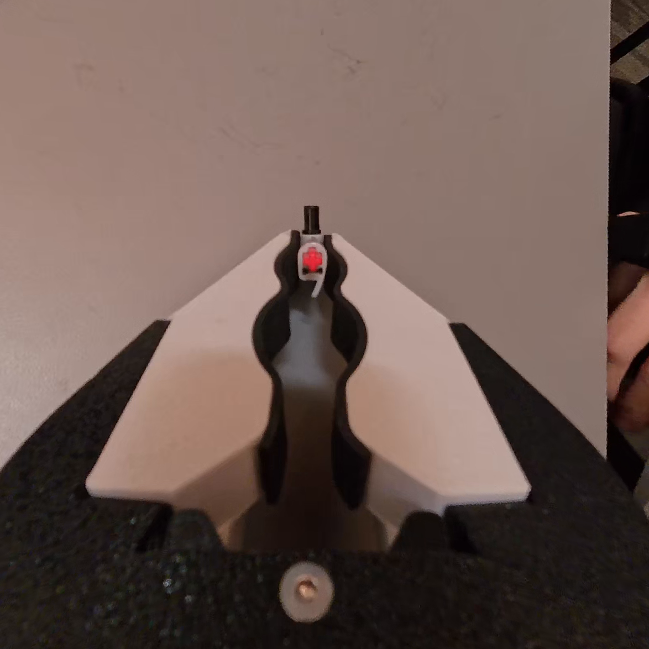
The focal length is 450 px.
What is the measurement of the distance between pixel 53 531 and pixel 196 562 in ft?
0.071

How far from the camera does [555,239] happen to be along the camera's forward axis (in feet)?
0.700

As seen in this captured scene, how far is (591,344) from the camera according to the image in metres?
0.209

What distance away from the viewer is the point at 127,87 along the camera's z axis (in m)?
0.140

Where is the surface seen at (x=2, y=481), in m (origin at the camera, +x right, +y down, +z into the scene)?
(-0.047, 0.022, 0.066)

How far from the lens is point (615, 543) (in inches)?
2.46

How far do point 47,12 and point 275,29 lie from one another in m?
0.081

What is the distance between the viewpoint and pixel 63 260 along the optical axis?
12.4cm

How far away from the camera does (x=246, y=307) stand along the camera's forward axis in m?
0.100

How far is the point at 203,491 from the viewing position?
0.219 feet

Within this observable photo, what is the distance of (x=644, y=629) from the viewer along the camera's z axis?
0.181 ft

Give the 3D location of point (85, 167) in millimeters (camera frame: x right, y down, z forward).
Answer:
(-74, -49, 131)

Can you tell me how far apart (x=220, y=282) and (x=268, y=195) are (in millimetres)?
59

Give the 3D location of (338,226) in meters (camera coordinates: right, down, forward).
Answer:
(0.005, -0.038, 0.165)

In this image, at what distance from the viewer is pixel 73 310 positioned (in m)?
0.123
